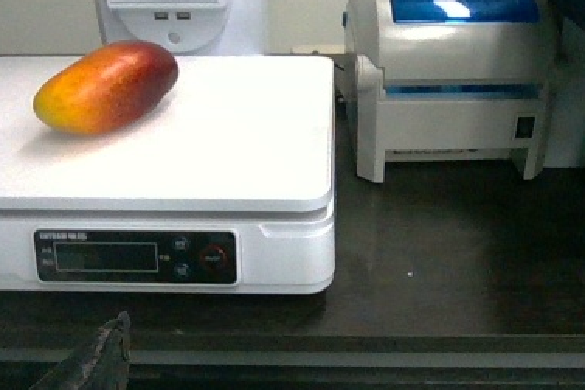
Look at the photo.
Ignoring sideways offset, the scale is ahead of the fingertips along the gripper's axis by 31.1 centimeters.
To center on the mango, the arm must translate left.
The approach-axis offset between the TCP and the mango is 34.5 centimeters.
For the fingers to line up with the scale, the hand should shift 15.0 centimeters to the left.
